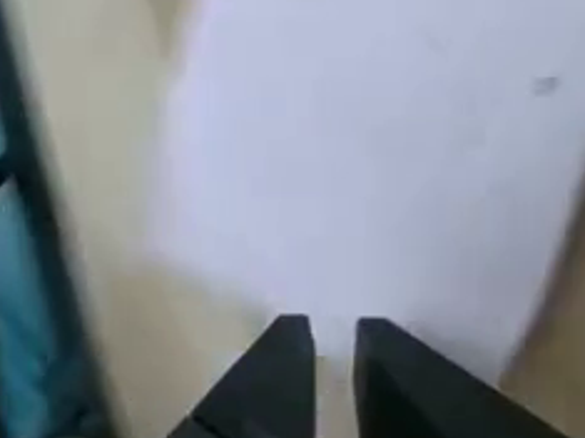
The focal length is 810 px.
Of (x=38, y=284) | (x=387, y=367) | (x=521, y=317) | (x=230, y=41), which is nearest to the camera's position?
(x=387, y=367)

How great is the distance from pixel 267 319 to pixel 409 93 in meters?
0.047

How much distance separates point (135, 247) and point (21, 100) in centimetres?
5.9

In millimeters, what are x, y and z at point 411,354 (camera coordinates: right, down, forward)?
(13, 15, 91)

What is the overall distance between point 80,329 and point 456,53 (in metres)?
0.108

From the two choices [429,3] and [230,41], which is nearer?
[429,3]

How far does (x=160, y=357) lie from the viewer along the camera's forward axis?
0.161 meters

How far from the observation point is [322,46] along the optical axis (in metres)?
0.129

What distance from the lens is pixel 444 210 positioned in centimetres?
11.6

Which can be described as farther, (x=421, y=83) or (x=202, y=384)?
(x=202, y=384)

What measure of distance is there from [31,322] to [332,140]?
9.3 cm

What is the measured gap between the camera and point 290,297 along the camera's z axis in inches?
5.35

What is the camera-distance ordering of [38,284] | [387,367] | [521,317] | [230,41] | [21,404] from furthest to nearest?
[38,284]
[21,404]
[230,41]
[521,317]
[387,367]

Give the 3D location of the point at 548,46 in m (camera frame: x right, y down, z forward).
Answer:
(0.033, -0.022, 0.105)

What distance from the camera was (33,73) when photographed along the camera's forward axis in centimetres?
19.2

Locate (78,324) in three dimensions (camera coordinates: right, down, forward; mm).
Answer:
(-48, 24, 179)

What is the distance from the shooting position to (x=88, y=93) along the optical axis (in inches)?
6.94

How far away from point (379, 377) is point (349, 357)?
0.136 ft

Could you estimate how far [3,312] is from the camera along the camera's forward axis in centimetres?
17.8

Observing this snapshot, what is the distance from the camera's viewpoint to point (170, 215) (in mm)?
157

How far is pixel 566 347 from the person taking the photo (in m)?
0.107

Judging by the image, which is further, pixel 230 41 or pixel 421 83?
pixel 230 41

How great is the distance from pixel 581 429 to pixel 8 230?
0.140 meters
